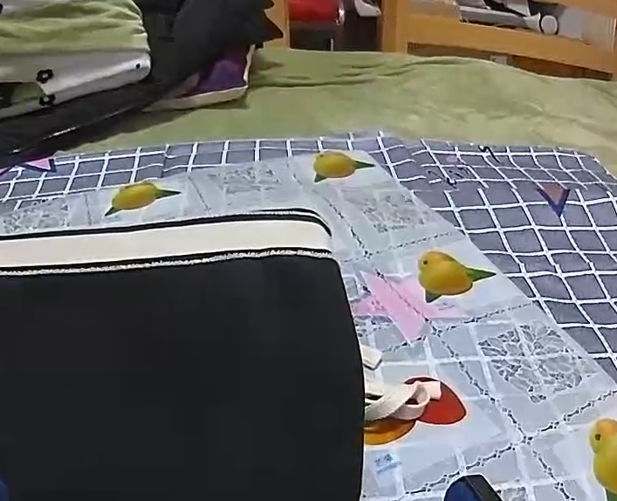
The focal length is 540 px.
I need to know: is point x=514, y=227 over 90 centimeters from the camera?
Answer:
No.
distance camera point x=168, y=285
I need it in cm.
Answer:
It's roughly 37.4 centimeters from the lens.
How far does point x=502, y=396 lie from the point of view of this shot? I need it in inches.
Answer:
Somewhere near 14.3 inches.
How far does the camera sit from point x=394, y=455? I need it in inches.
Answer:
Approximately 12.6 inches.
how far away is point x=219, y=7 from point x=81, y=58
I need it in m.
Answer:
0.261 meters or so.
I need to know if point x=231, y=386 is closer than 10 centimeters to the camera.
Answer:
No.
